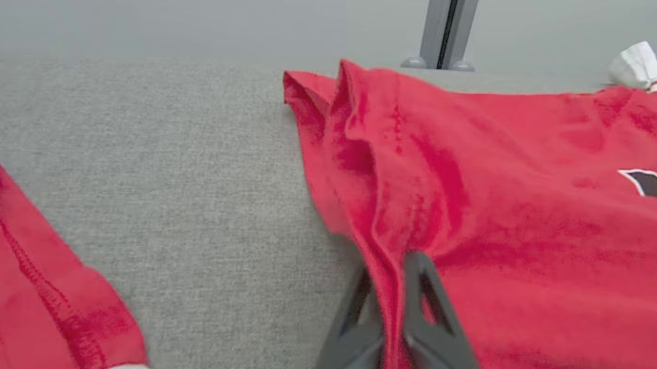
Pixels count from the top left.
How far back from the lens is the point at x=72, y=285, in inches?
5.9 inches
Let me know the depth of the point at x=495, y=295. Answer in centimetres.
13.2 centimetres
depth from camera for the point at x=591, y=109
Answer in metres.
0.261 metres
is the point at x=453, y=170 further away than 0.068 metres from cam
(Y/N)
Y
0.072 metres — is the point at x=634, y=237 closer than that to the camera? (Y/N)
N
